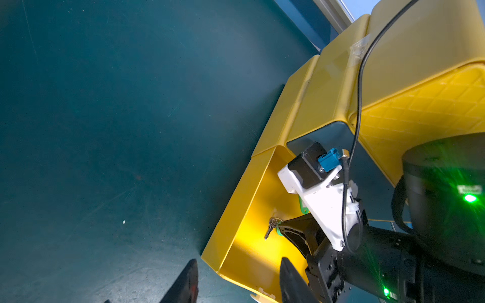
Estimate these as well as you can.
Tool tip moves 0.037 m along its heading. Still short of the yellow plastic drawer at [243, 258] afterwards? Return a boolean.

True

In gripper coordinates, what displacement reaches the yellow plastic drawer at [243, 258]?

0.005 m right, 0.128 m down, 0.088 m forward

